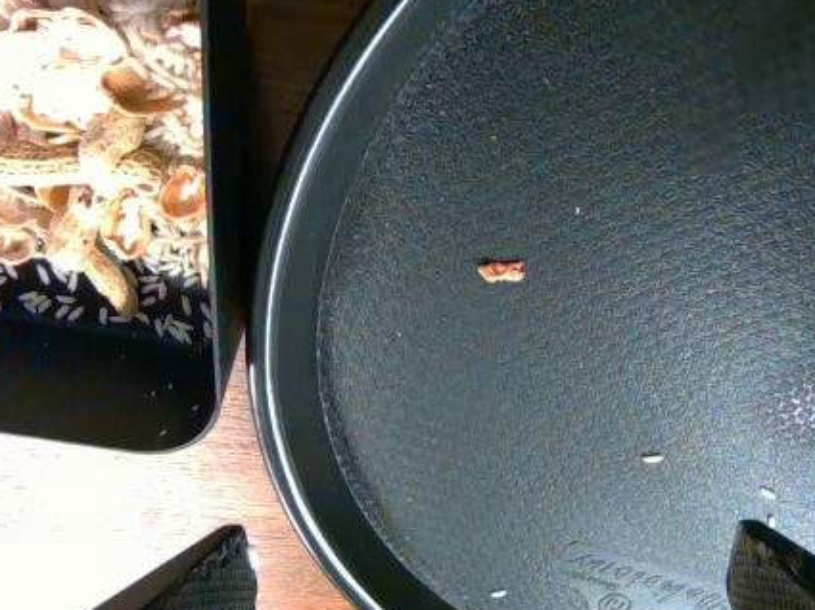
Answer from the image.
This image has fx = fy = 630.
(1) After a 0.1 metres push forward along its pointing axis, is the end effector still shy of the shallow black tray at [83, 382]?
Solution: No
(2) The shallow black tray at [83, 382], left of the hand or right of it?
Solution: Left!
